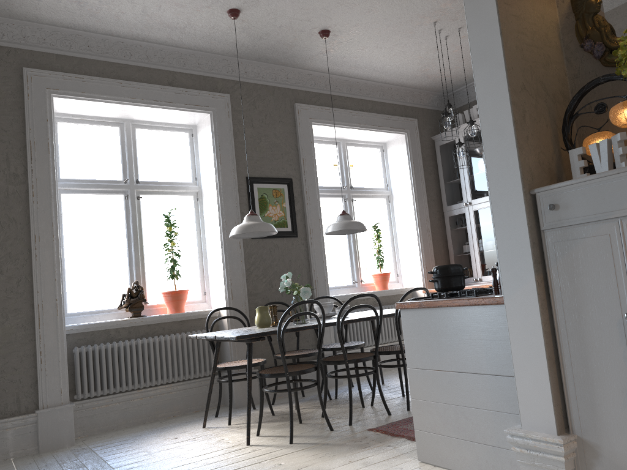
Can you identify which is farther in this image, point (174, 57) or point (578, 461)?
point (174, 57)

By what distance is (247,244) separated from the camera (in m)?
5.23

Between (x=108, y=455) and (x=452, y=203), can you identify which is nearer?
(x=108, y=455)

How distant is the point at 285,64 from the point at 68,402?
367 centimetres

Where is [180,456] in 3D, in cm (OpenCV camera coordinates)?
(-101, 143, 351)

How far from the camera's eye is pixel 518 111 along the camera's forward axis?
233cm

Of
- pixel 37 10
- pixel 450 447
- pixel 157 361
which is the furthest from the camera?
pixel 157 361

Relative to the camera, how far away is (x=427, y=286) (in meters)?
6.46

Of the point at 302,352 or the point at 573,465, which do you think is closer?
the point at 573,465

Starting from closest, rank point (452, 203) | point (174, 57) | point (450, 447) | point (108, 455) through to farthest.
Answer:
point (450, 447), point (108, 455), point (174, 57), point (452, 203)

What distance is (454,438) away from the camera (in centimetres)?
270

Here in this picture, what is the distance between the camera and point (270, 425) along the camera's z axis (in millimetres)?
4113

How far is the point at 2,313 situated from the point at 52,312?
334mm

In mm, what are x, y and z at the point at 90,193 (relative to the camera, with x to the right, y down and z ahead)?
(-2207, -371, 4865)

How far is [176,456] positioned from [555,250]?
270 cm

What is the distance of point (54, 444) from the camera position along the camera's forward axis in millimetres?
4041

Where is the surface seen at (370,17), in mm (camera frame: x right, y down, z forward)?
(297, -1912, 4763)

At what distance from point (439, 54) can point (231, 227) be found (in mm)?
2827

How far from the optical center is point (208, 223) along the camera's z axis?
5309 millimetres

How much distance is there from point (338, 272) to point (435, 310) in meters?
7.87

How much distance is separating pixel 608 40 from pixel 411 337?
1709 mm

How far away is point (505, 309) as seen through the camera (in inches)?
93.0

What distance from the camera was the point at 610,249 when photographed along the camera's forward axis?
6.64 feet
